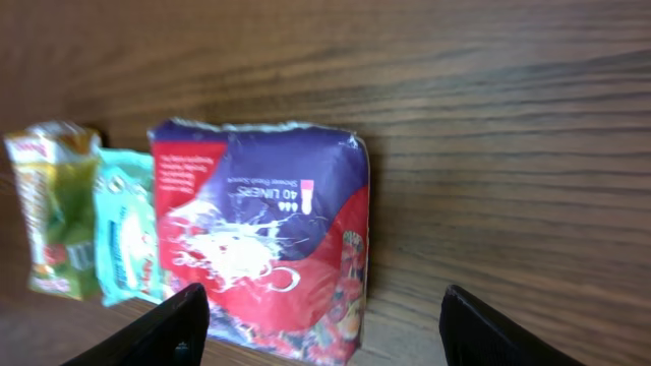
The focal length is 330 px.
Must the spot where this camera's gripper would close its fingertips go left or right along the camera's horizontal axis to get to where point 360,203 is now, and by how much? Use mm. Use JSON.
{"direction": "right", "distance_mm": 19}

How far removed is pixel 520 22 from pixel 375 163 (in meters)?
0.104

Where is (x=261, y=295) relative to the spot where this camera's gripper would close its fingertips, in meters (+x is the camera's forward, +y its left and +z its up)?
(0.074, 0.031, -0.023)

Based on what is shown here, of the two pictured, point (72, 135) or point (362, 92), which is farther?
point (72, 135)

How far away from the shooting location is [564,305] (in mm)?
175

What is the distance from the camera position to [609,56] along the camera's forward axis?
157 mm

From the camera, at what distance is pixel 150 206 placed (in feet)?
0.761

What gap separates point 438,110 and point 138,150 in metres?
0.229

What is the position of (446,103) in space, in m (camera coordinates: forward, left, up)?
(0.184, -0.069, 0.044)

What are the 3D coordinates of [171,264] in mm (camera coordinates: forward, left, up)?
(187, 86, -48)

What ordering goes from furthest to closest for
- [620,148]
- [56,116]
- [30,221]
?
[56,116]
[30,221]
[620,148]

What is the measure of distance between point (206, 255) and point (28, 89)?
278mm

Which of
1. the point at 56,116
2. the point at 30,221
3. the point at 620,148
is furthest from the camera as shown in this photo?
the point at 56,116

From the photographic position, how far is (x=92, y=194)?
0.880ft

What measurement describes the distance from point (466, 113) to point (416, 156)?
1.39 inches

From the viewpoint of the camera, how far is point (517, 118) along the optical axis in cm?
17.3

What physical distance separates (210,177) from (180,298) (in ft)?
0.324

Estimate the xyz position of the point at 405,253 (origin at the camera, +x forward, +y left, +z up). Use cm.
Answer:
(20.1, -5.0, -4.4)

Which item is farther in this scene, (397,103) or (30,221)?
(30,221)

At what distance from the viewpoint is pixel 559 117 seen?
16.6 centimetres

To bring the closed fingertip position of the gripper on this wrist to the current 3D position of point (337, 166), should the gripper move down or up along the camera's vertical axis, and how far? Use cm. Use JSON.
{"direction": "up", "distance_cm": 4.2}

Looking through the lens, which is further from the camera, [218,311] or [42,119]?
[42,119]

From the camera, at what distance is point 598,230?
0.166m

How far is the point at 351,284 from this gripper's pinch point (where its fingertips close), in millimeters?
79

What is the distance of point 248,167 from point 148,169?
112 millimetres

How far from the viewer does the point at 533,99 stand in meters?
0.170

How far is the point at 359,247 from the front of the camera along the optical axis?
171 millimetres
